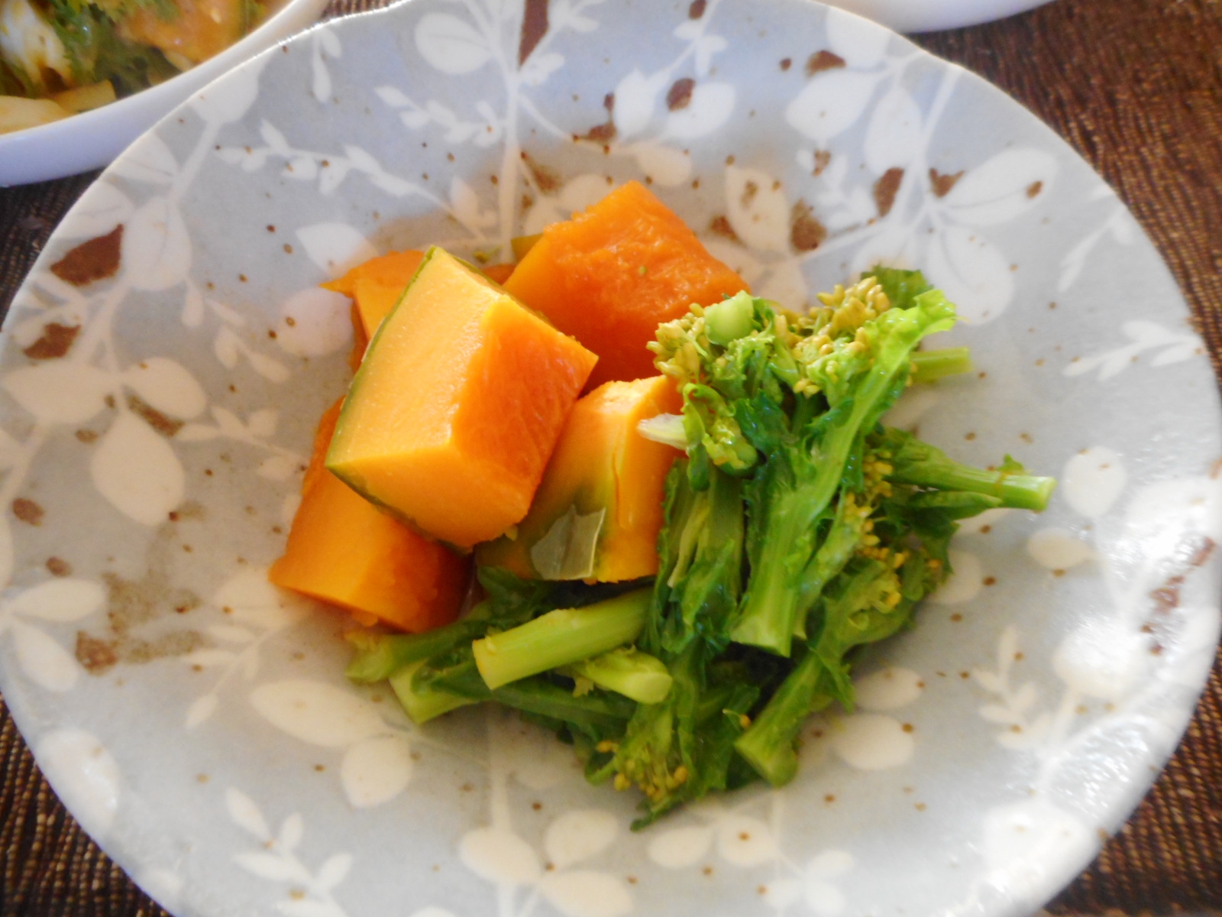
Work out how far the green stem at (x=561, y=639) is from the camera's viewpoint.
15.3 centimetres.
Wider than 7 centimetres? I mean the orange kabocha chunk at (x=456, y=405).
No.
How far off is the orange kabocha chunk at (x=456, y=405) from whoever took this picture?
15.1 centimetres.
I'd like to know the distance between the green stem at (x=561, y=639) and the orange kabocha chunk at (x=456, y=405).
3.7 centimetres.
